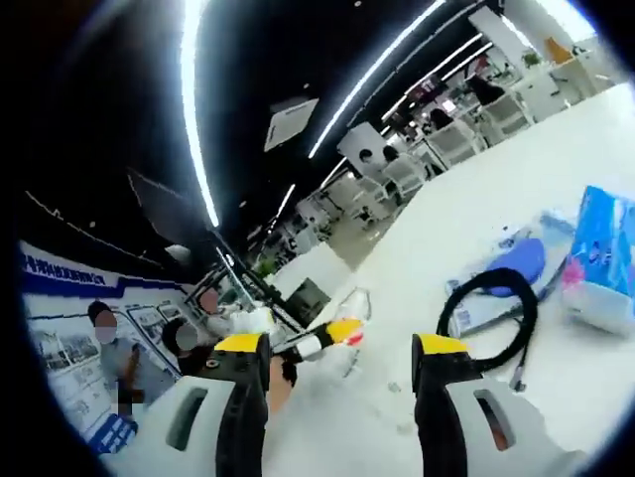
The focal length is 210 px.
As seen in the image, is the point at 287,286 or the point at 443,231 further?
the point at 287,286

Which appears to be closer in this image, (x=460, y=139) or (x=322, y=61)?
(x=460, y=139)

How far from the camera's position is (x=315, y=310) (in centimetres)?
218.9

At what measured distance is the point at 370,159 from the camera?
395.9cm

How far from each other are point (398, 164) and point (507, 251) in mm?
3282

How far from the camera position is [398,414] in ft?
0.59

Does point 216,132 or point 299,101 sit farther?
point 299,101

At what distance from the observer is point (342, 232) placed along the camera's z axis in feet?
17.39

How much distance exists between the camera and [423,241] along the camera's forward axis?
1.744 ft

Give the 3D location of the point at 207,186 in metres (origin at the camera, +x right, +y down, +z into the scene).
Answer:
(-1.981, -0.842, 2.688)

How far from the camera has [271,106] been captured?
2.92 m

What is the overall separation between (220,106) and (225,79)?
43.4 centimetres

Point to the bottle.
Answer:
(355, 301)

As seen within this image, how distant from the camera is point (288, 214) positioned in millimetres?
5444

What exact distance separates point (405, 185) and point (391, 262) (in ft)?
10.00

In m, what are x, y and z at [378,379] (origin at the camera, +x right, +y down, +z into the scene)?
(0.061, 0.205, 0.261)

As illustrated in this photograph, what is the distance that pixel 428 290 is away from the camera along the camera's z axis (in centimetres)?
35.5

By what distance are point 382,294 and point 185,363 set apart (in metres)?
1.67
